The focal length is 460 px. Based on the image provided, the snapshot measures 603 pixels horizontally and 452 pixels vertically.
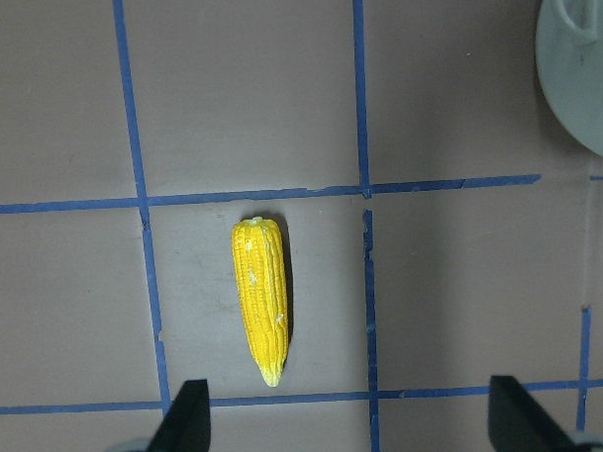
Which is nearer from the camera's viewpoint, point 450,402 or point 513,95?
point 513,95

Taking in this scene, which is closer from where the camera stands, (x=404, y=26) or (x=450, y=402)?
(x=404, y=26)

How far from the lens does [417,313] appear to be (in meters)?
0.510

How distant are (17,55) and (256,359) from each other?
1.309ft

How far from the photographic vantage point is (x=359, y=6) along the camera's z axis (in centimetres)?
45.1

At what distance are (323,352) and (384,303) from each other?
0.090m

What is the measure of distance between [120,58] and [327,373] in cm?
40.6

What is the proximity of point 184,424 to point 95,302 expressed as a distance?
0.447m

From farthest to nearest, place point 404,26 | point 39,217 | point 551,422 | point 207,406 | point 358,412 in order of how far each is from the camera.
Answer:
point 358,412 → point 39,217 → point 404,26 → point 207,406 → point 551,422

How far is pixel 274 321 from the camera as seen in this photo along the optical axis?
0.474 meters

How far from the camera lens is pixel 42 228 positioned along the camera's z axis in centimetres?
50.4

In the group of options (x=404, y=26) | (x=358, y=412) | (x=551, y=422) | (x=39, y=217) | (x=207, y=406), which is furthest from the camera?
(x=358, y=412)

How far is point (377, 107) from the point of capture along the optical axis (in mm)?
469

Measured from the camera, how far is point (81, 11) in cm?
46.0

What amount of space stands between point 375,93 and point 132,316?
1.186 ft

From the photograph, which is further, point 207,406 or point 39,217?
point 39,217

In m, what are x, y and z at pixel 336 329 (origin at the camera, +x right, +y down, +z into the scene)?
(0.039, 0.117, 0.517)

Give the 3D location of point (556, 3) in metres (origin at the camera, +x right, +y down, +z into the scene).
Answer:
(0.206, -0.180, 0.362)

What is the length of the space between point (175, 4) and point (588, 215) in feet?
1.580

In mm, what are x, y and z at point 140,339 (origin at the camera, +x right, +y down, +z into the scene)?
(-183, 129, 525)

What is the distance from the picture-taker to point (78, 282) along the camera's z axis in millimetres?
514

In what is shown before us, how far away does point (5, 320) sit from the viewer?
1.724 ft

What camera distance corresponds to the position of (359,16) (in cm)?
45.3
